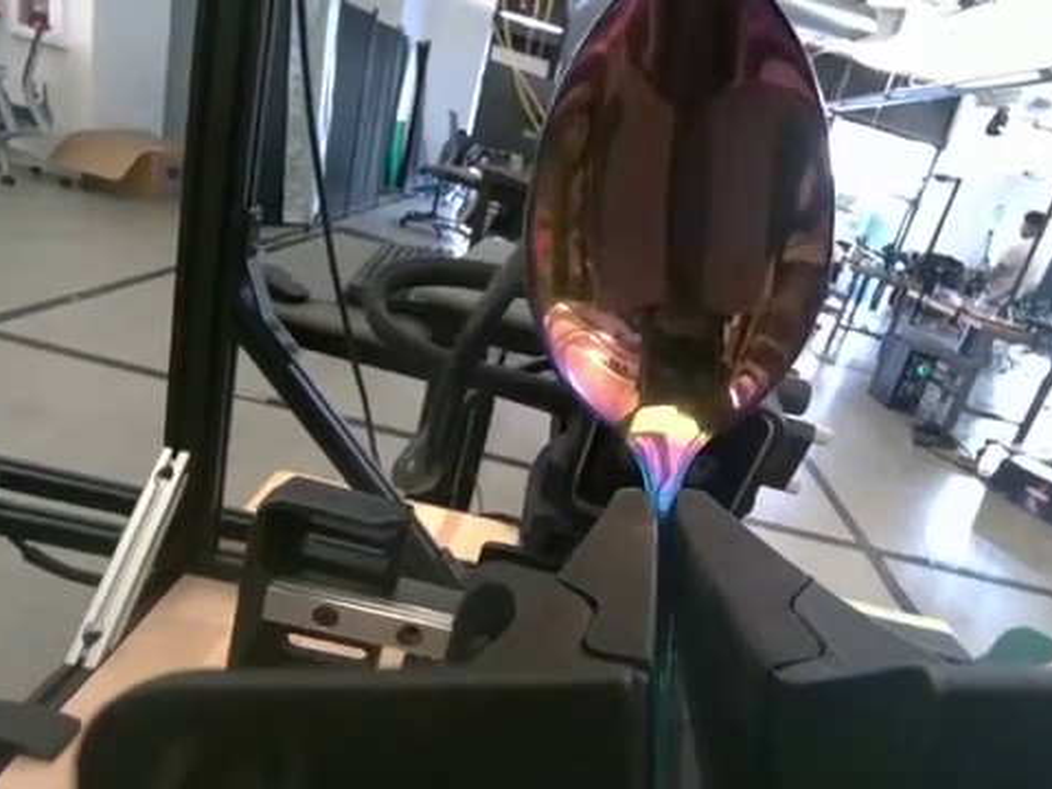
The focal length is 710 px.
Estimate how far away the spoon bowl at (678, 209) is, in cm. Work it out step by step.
Real size ≈ 4.9 cm
Opposite edges: (527, 244), (829, 244)
Apparent size = 829 − 527 = 302 px
Distance = focal length × real size ÷ apparent size = 710 × 4.9 ÷ 302 = 11.5 cm
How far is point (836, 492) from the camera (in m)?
3.463
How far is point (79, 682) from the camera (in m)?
0.444
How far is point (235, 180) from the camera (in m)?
0.459
